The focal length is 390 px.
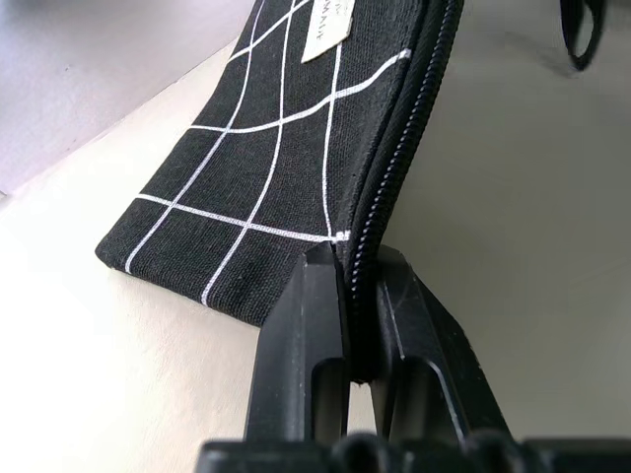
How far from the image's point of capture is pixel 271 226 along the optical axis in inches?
4.98

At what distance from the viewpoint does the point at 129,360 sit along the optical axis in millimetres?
126

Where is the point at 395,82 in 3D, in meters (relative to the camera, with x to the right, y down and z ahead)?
(0.016, -0.031, 0.077)

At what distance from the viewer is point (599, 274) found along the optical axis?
0.366ft

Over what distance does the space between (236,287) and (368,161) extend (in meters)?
0.065

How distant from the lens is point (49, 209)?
16.6 cm

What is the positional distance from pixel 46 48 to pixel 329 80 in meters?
0.199

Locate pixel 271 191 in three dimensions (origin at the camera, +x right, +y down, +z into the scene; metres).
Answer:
(-0.015, -0.016, 0.133)

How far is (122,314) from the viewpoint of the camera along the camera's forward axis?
0.444 ft

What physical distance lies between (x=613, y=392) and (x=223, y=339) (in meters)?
0.108

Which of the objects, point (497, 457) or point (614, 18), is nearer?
point (497, 457)

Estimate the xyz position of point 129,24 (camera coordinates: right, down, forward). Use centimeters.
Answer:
(-10.5, -12.0, 21.7)

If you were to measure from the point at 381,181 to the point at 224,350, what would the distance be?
0.077m

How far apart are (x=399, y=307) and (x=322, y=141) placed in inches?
2.74

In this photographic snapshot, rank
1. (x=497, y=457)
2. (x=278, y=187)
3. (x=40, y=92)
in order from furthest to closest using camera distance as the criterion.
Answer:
(x=40, y=92) > (x=278, y=187) > (x=497, y=457)

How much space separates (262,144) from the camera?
0.147 m

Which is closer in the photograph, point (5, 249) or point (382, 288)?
point (382, 288)

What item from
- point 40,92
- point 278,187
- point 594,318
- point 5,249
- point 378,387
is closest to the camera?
point 378,387

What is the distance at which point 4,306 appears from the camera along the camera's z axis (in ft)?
0.485

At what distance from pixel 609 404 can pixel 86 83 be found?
253 millimetres

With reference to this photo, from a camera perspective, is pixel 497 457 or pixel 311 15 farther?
pixel 311 15

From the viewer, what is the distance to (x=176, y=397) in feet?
0.381

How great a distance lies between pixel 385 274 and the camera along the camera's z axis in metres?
0.074
